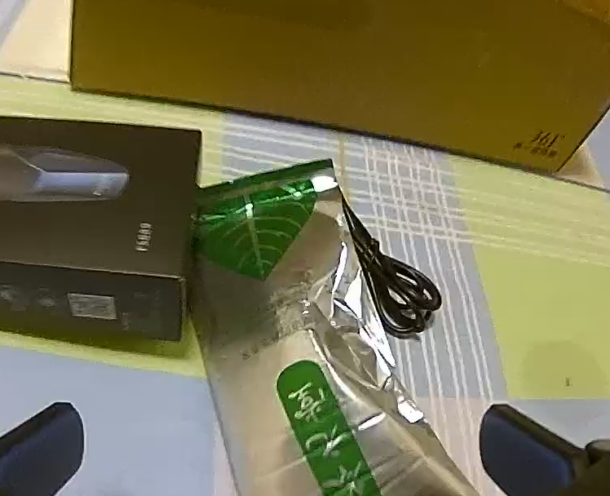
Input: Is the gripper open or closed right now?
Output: Open
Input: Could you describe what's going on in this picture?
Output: A tabletop covered with a checked cloth in green, blue and white holds a black product box, a shiny silver and green foil pouch and a bundled black cable. A larger yellowish-brown box sits at the back. Two dark gripper fingertips show at the lower left and right edges.
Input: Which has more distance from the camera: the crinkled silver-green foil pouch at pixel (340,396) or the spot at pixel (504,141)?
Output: spot at pixel (504,141)
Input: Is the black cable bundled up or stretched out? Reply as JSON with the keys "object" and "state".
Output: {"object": "black cable", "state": "bundled up"}
